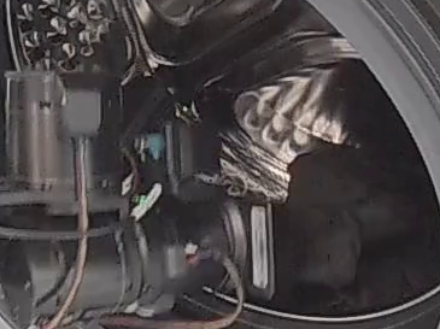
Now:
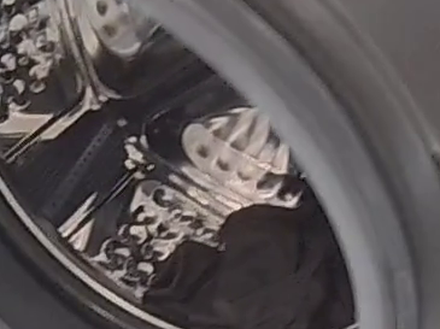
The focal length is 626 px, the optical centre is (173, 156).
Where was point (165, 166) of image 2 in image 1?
[216, 136]
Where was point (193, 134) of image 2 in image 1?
[245, 103]
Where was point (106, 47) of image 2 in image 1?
[157, 14]
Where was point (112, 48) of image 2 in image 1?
[164, 15]
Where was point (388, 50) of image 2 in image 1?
out of view
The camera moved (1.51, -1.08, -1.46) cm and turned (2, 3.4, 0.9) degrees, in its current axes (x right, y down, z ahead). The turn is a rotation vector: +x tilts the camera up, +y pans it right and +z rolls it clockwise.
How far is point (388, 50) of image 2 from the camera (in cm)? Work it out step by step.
In image 1: out of view, so can't triangulate
Depth ≈ 16.8 cm
